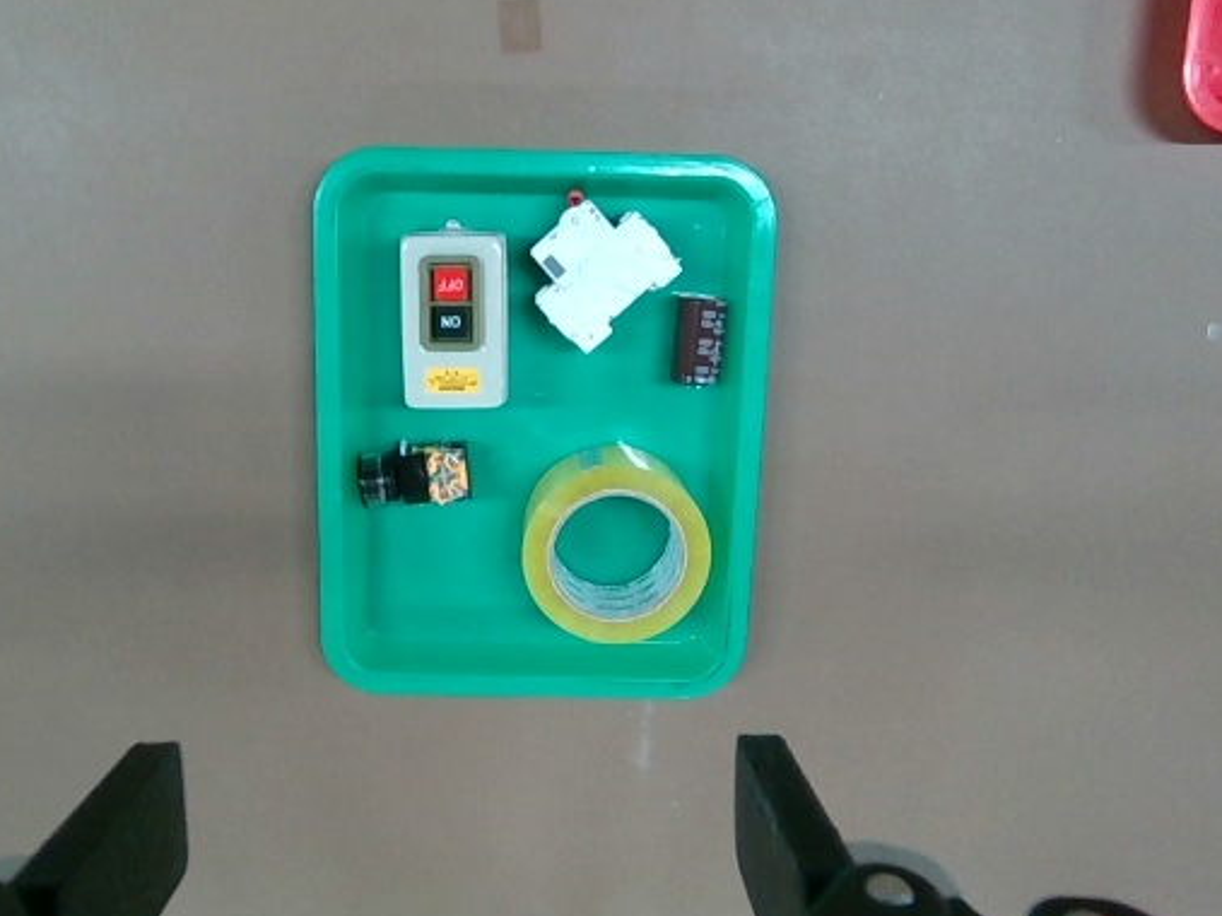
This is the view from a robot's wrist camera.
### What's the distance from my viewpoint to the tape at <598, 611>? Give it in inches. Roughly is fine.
22 in or so.

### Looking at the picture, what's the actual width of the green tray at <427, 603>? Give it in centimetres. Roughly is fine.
I'd estimate 26 cm.

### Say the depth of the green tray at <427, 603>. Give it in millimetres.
Roughly 604 mm from the viewpoint.

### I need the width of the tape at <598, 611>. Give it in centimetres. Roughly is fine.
My estimate is 11 cm.

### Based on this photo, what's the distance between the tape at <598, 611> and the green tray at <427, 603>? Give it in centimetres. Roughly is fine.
Just about 11 cm.

